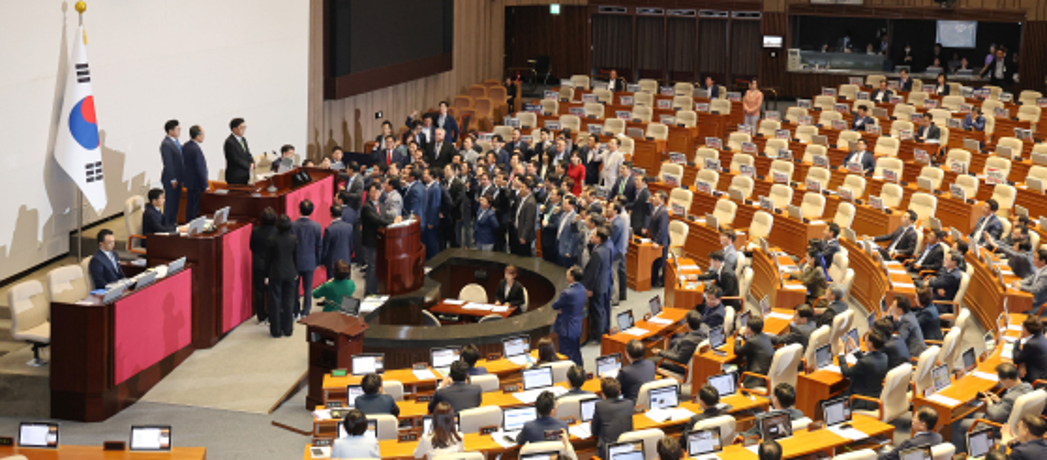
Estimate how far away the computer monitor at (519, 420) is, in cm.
801.6
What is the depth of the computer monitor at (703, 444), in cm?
764.5
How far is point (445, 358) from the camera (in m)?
9.832
